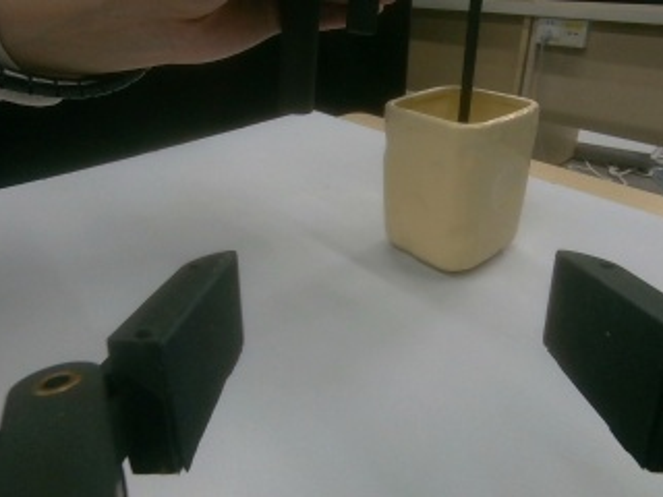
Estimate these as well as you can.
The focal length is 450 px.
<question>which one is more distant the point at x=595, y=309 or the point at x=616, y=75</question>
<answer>the point at x=616, y=75</answer>
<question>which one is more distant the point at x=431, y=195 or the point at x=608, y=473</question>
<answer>the point at x=431, y=195</answer>
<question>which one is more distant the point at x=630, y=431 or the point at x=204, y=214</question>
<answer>the point at x=204, y=214</answer>
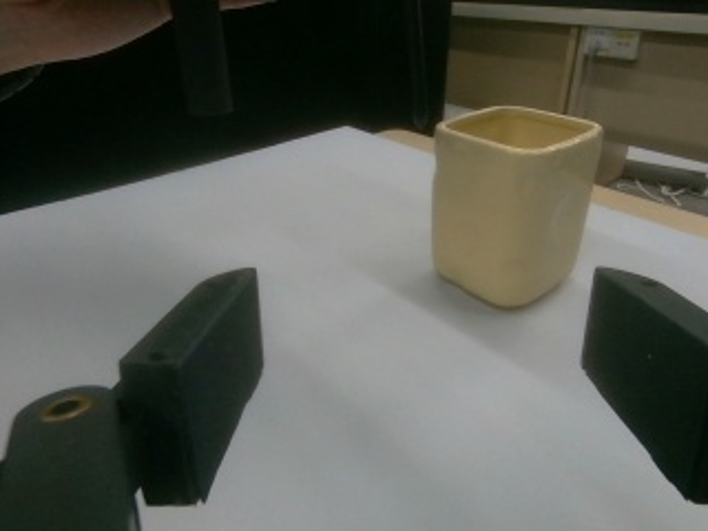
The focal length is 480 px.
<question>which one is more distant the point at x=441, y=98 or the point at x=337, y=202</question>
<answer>the point at x=441, y=98</answer>
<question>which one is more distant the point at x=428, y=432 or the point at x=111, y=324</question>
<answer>the point at x=111, y=324</answer>
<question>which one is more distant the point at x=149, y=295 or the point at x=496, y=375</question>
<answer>the point at x=149, y=295</answer>
